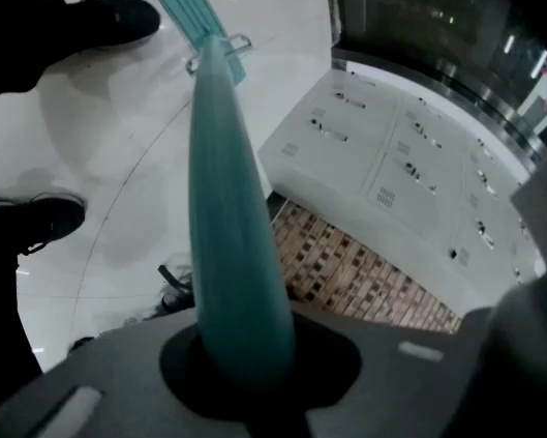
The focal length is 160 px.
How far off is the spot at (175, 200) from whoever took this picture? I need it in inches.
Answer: 18.2 inches
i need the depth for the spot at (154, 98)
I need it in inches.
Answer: 10.0 inches
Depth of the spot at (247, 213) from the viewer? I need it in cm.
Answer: 8.2 centimeters
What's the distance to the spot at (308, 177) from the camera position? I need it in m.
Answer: 0.633 meters
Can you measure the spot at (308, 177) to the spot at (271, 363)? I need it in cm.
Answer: 63.9 centimeters
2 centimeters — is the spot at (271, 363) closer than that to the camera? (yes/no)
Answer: no
